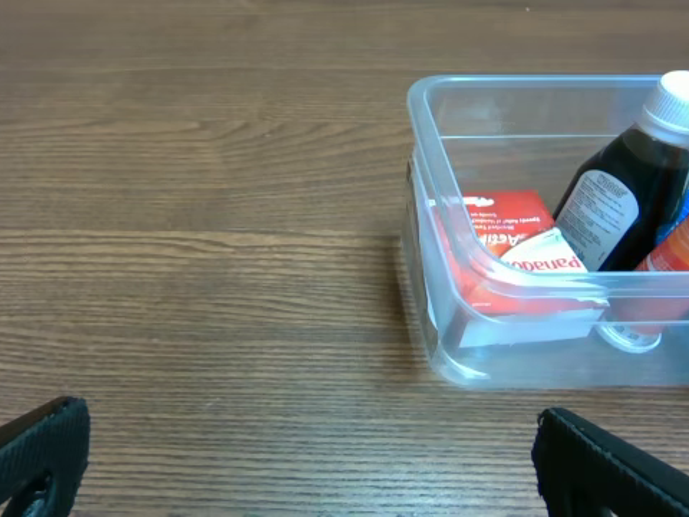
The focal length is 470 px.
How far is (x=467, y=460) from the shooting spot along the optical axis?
21.3 centimetres

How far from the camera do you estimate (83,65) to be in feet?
1.36

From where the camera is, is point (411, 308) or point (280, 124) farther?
point (280, 124)

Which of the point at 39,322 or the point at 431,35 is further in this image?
the point at 431,35

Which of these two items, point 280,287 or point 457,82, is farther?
point 280,287

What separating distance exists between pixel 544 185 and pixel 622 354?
12.1 centimetres

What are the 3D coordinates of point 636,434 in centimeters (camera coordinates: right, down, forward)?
(13.8, 8.3, 22.8)

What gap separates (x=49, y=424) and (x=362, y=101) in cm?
37.0

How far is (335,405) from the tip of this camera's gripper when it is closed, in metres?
0.13

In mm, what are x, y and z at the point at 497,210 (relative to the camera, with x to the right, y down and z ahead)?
(87, -28, 275)

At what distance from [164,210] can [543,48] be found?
16.61 inches

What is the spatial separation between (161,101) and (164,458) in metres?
0.30

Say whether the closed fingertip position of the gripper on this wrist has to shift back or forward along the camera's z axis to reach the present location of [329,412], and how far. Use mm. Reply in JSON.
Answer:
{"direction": "forward", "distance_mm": 126}

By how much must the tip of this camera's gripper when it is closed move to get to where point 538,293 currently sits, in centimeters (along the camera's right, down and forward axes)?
(7.3, -2.2, 6.6)

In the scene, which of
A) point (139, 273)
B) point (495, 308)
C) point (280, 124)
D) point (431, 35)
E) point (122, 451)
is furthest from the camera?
point (431, 35)

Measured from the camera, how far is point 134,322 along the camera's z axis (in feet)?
0.80

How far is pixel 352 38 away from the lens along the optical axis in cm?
48.3

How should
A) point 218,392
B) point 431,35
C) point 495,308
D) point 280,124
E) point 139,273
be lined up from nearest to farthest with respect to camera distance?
point 495,308 < point 218,392 < point 139,273 < point 280,124 < point 431,35

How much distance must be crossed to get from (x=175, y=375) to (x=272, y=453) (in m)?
0.06

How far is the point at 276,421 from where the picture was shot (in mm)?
216

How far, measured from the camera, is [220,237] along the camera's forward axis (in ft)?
0.94

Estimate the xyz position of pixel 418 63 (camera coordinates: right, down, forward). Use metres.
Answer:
(0.070, -0.187, 0.455)

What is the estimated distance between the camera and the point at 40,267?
26.1cm

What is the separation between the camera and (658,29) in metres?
0.55

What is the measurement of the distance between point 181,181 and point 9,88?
20.9 cm

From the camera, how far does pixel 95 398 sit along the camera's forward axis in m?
0.21

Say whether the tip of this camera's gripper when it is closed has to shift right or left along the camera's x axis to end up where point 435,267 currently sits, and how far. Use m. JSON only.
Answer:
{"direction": "right", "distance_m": 0.048}
